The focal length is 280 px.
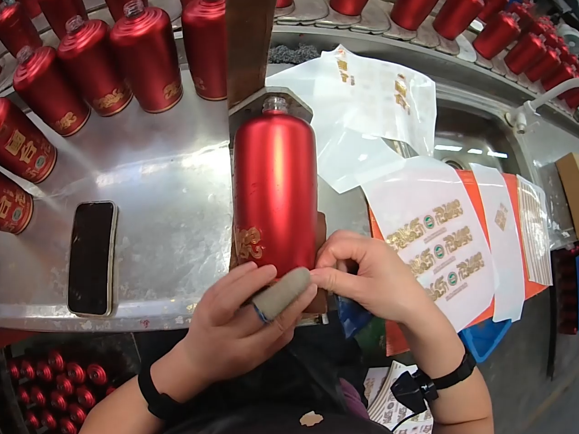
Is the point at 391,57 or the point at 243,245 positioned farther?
the point at 391,57

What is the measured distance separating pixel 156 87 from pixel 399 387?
496 millimetres

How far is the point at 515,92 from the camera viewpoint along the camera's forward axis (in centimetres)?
60.2

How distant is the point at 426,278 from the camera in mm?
373

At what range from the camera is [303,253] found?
0.269 metres

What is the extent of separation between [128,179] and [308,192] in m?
0.261

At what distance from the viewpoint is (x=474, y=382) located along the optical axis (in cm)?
23.2

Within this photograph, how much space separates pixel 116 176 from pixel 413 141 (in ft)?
1.620

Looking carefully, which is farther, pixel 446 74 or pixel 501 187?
pixel 446 74

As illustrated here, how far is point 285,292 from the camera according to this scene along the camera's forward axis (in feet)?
0.745

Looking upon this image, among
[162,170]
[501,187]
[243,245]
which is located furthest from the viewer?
[501,187]

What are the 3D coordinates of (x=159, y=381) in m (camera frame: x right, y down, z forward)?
(-0.139, 0.171, 0.237)

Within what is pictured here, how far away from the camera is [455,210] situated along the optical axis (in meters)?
0.413

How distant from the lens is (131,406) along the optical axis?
22.1 cm

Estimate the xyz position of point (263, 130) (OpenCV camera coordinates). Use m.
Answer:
(-0.025, -0.083, 0.259)

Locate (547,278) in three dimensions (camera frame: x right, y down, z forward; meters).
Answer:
(0.602, 0.127, 0.432)

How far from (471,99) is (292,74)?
1.421ft

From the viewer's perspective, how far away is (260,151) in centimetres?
26.0

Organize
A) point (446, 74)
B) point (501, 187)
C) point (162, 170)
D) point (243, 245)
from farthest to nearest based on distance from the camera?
point (446, 74), point (501, 187), point (162, 170), point (243, 245)

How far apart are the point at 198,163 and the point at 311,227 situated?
199 mm

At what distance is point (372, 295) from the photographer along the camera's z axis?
24.3cm

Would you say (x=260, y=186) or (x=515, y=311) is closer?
(x=260, y=186)

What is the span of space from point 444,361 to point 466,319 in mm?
183
